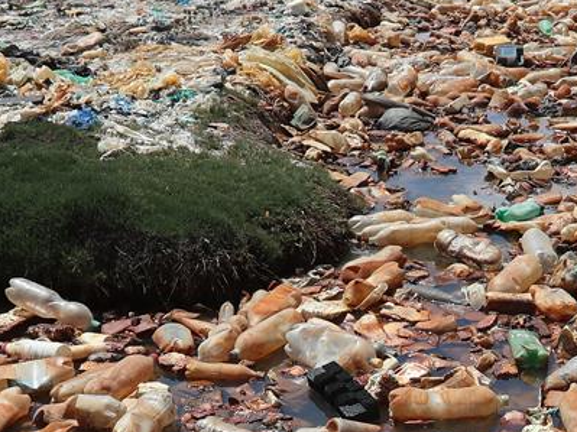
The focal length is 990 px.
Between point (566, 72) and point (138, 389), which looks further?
point (566, 72)

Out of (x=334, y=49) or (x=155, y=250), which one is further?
(x=334, y=49)

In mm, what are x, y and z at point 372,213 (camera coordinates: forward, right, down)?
(7346, 605, -22)

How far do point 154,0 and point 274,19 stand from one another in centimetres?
204

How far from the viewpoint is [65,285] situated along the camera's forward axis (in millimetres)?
5897

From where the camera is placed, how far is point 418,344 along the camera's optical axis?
5518 mm

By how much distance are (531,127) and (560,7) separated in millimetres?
4857

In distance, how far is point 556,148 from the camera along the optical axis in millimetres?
8666

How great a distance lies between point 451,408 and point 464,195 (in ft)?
10.00

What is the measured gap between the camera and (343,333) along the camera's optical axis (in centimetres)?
539

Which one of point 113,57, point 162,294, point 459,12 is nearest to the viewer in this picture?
point 162,294

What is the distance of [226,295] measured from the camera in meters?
6.12

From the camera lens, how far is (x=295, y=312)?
5.62 metres

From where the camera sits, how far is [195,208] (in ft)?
20.7

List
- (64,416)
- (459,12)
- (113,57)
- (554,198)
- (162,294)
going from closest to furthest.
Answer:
1. (64,416)
2. (162,294)
3. (554,198)
4. (113,57)
5. (459,12)

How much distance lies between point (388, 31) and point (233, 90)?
3.78 meters

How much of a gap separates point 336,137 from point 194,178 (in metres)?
2.21

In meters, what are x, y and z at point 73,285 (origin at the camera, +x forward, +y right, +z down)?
(5.91, -1.31, 0.42)

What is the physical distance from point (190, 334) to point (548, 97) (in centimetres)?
590

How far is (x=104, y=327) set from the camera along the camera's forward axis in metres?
5.69

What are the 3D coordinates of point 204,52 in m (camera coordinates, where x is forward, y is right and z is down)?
(10.36, -0.89, -1.72)

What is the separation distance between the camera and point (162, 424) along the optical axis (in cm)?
465

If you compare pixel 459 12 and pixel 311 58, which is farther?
pixel 459 12
